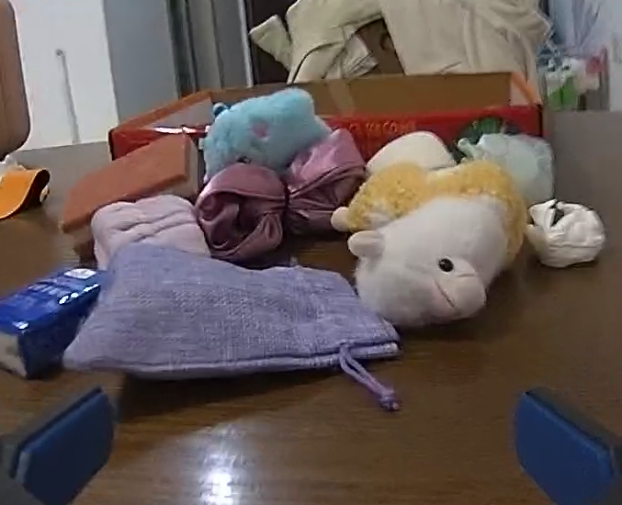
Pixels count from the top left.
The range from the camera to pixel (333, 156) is 0.432 meters.
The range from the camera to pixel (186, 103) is 0.666 meters.
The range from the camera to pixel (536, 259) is 0.378 meters.
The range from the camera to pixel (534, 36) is 1.220 meters.
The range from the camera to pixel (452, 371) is 0.277 meters.
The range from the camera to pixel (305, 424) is 0.255 meters.
